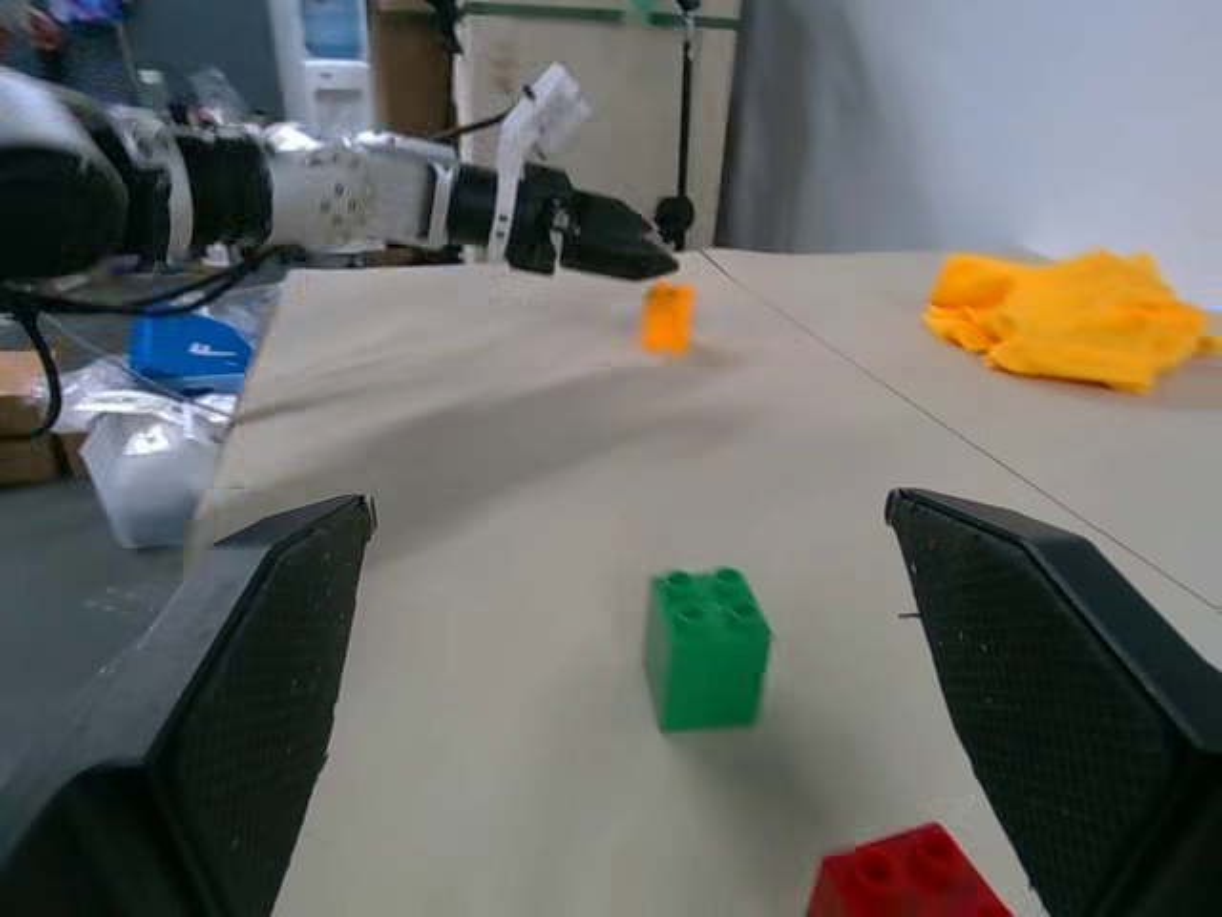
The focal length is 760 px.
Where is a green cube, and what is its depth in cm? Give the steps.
Pixel: (707, 644)
Edge pixels: (704, 572), (711, 729)
Apparent span = √((711 - 704)² + (729 - 572)²) = 157 px
True span ≈ 4.9 cm
Depth = focal length · true span / apparent span = 760 · 4.9 / 157 = 23.7 cm
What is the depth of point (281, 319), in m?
0.583
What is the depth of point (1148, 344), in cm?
52.9
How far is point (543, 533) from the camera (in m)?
0.329
